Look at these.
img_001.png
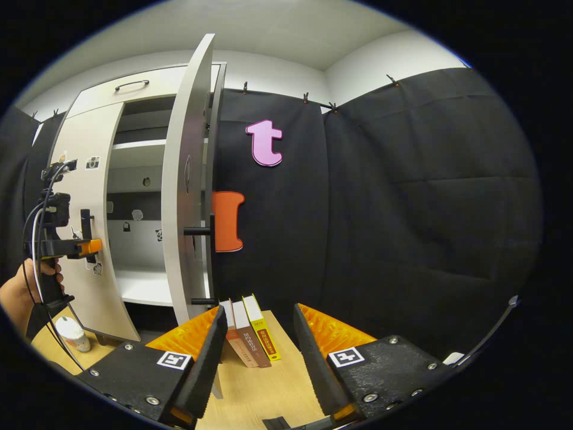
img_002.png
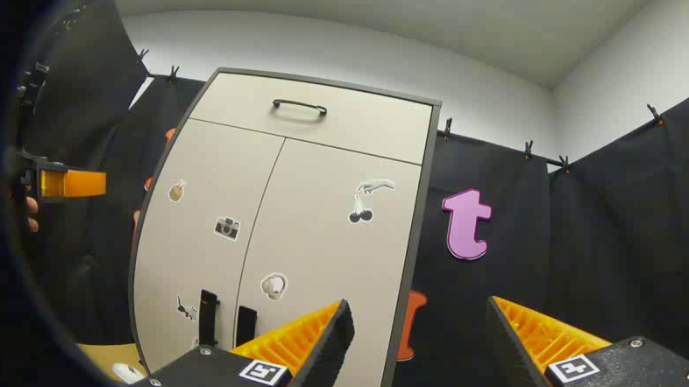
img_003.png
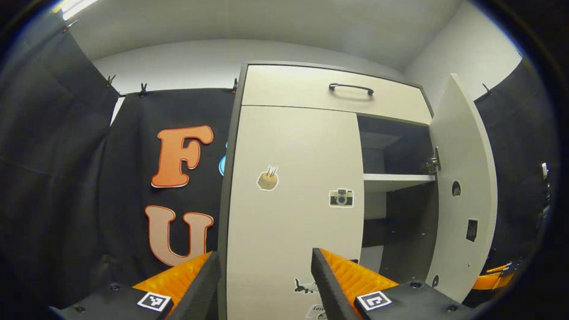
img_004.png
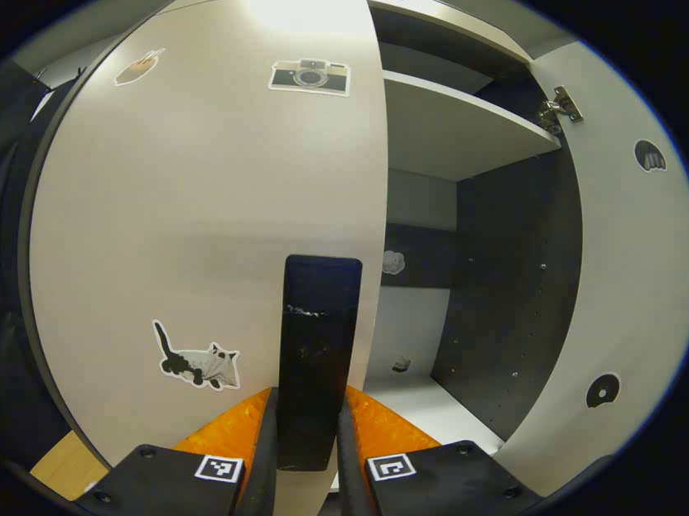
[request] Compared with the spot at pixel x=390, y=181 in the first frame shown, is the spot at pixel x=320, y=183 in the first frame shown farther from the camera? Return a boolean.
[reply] true
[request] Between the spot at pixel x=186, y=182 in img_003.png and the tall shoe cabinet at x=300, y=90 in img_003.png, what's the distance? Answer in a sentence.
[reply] Between the spot at pixel x=186, y=182 in img_003.png and the tall shoe cabinet at x=300, y=90 in img_003.png, the distance is 0.647 metres.
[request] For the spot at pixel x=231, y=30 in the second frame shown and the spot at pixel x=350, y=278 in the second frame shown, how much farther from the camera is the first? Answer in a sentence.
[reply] The range offset of the spot at pixel x=231, y=30 in the second frame shown beyond the spot at pixel x=350, y=278 in the second frame shown is 1.367 metres.
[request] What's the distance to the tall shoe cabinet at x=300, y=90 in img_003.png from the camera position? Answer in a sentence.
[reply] The distance from the camera to the tall shoe cabinet at x=300, y=90 in img_003.png comes out to 0.424 metres.
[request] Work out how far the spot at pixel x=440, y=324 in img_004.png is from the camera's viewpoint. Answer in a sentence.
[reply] From the lens, the spot at pixel x=440, y=324 in img_004.png is about 0.410 metres away.
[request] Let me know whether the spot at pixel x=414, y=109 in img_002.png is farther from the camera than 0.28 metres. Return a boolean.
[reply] true
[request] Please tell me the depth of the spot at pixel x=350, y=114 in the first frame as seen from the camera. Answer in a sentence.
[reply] The z-distance from the camera to the spot at pixel x=350, y=114 in the first frame is 0.788 metres.
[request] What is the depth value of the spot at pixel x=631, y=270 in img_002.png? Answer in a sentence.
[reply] The range from the camera to the spot at pixel x=631, y=270 in img_002.png is 0.394 metres.
